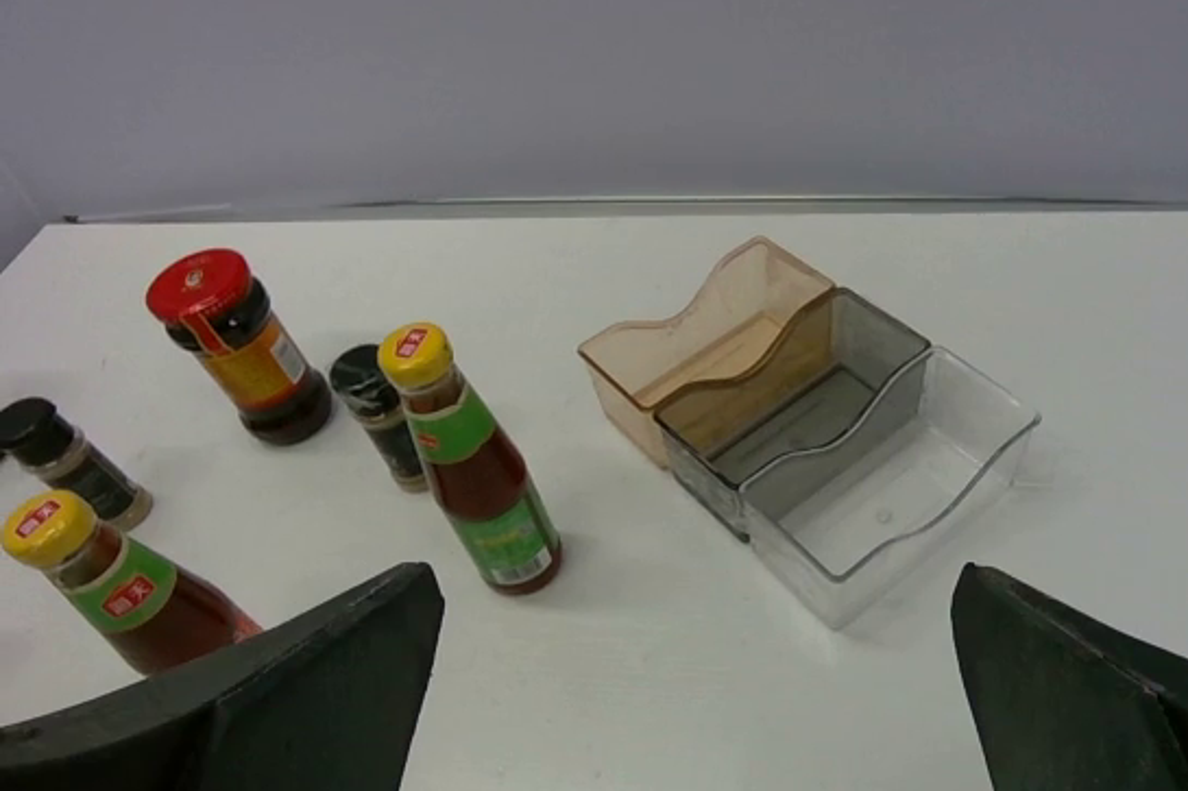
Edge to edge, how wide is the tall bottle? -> 47 millimetres
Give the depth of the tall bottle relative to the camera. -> 431 millimetres
